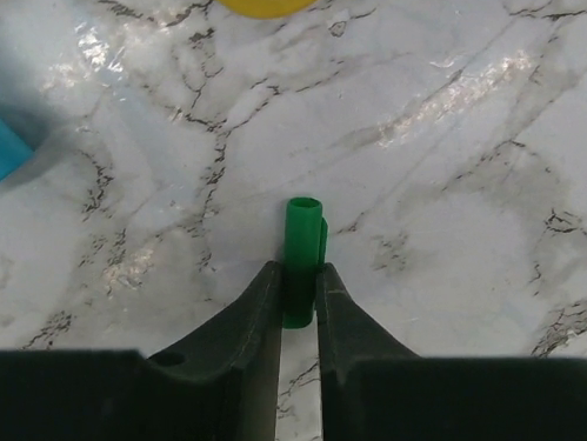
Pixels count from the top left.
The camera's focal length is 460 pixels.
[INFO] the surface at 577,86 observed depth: 5.4 inches
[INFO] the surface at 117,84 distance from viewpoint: 5.0 inches
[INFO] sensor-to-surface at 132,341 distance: 6.3 inches
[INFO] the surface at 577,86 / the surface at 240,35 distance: 4.1 inches
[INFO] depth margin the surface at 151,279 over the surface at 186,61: 1.0 inches
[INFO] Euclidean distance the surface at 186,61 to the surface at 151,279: 2.7 inches
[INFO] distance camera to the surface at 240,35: 4.9 inches
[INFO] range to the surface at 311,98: 5.2 inches
